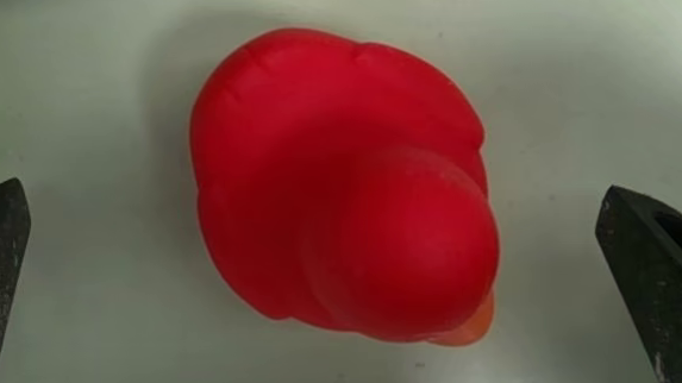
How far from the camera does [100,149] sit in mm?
133

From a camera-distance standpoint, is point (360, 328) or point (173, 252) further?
point (173, 252)

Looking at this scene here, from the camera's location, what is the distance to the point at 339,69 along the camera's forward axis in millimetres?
116

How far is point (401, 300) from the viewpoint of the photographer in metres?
0.10

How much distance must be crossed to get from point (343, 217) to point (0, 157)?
6.7cm

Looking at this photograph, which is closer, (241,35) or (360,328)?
(360,328)

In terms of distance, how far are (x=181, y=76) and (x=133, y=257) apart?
0.03m

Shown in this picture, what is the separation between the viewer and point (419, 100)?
0.394 ft

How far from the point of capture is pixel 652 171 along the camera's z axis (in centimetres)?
14.4

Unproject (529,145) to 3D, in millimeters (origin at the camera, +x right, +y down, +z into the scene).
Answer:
(33, -8, 141)

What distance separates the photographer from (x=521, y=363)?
5.69 inches

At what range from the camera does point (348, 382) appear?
141 mm

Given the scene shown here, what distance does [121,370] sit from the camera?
5.35 inches

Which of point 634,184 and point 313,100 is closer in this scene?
point 313,100

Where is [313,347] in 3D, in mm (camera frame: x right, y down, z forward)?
(-5, 29, 140)

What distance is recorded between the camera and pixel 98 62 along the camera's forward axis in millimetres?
131

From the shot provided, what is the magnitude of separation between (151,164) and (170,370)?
38mm

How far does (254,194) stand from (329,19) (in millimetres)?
38

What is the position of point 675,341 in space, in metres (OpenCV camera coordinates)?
(0.044, 0.020, 0.105)
